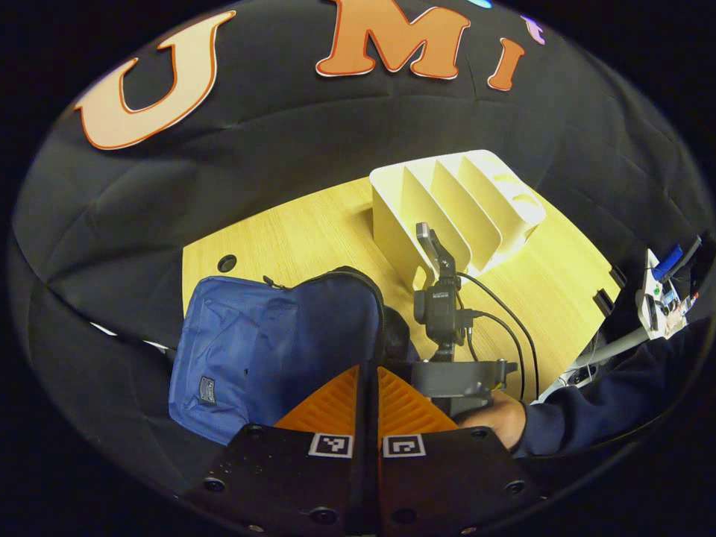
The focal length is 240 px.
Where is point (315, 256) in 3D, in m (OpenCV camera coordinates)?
(-0.100, -0.033, 0.548)

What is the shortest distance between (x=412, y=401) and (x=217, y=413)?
315 millimetres

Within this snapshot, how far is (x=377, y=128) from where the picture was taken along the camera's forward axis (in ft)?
1.675

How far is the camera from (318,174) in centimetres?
59.5

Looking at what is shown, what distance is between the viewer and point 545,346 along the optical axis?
38.1 cm

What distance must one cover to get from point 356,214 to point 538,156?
1191 millimetres

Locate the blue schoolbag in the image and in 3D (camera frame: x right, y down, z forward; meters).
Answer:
(259, 350), at (-0.149, 0.141, 0.321)

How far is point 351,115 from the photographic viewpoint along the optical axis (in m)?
0.442

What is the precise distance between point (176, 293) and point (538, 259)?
109.7 cm

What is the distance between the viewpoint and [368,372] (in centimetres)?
12.8

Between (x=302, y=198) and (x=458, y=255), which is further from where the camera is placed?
(x=302, y=198)

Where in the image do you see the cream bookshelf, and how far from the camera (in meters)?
[456, 205], 0.476 meters

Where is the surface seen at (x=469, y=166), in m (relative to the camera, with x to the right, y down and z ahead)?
(0.266, -0.280, 0.483)

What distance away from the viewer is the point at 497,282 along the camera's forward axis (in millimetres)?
480

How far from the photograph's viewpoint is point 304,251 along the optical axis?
55.7 centimetres

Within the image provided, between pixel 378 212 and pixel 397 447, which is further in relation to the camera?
pixel 378 212

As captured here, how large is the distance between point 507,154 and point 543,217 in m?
0.693

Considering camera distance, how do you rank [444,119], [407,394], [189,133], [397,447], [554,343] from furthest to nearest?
[444,119] > [554,343] > [189,133] > [407,394] > [397,447]

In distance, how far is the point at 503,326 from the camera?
0.410 meters

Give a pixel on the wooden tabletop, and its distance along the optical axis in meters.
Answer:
(304, 231), 0.593 meters
